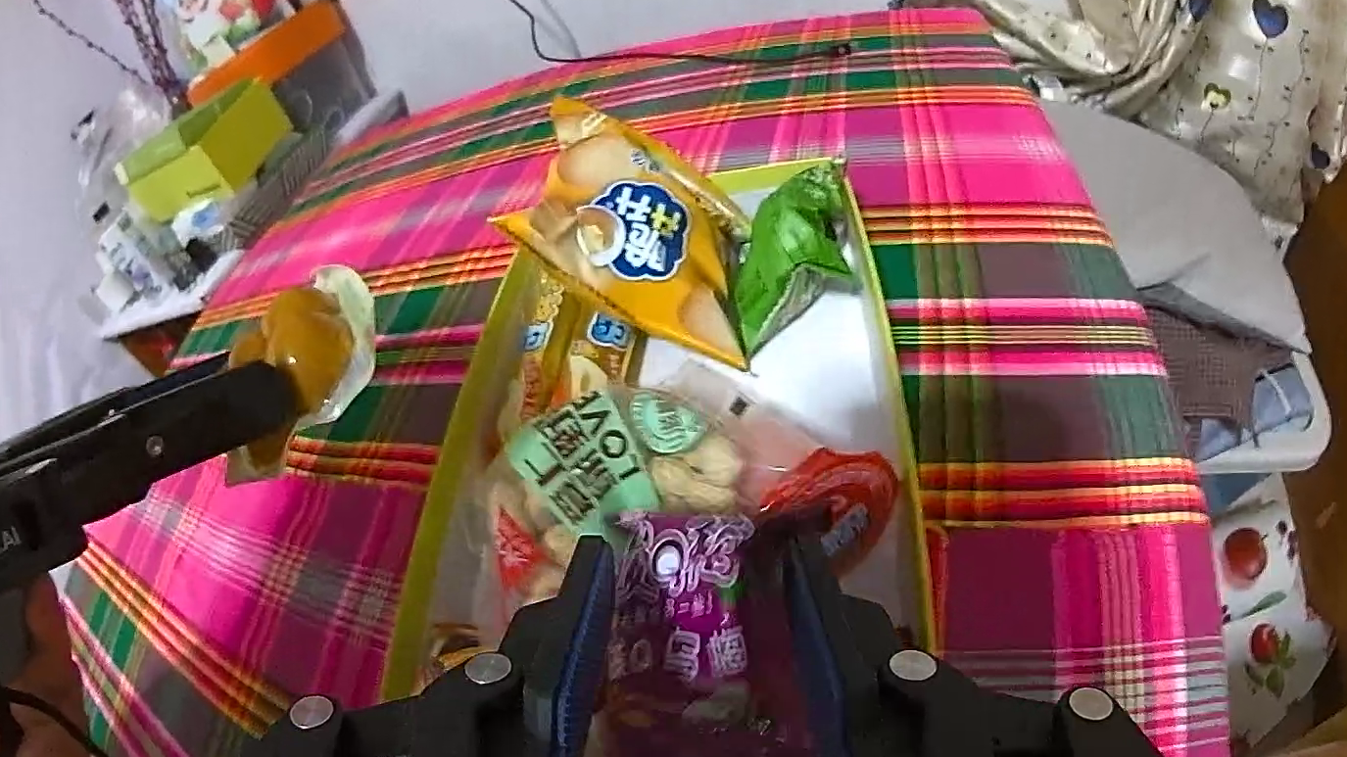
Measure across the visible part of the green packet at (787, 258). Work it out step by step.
True size ≈ 3.8 cm
Edges: (740, 264), (840, 253)
Size in the image = sqrt((840 - 740)^2 + (264 - 253)^2) = 101 px
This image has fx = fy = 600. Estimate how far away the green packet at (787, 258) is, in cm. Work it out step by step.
Distance = focal length * true size / size in the image = 600 * 3.8 / 101 = 22.6 cm
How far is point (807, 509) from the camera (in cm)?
13.5
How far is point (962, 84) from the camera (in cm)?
33.9
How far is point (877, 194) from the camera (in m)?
0.282
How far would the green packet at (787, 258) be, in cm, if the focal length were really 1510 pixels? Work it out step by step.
Distance = focal length * true size / size in the image = 1510 * 3.8 / 101 = 56.8 cm
